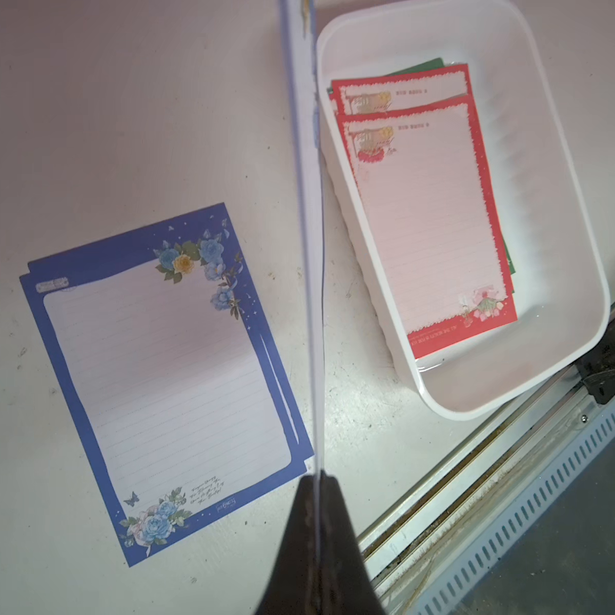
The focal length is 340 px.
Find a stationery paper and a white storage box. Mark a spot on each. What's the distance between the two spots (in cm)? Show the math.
Stationery paper: at (146, 306), depth ≈ 30.6 cm
White storage box: at (375, 41), depth ≈ 33.7 cm
Difference in the image plane ≈ 32.1 cm
Depth difference = 33.7 - 30.6 = 3.1 cm
Total distance = √(difference in the image plane² + depth difference²) = √(32.1² + 3.1²) = 32.2 cm
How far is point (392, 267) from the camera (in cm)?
36.9
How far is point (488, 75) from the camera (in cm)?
39.3
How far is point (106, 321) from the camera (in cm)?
29.7
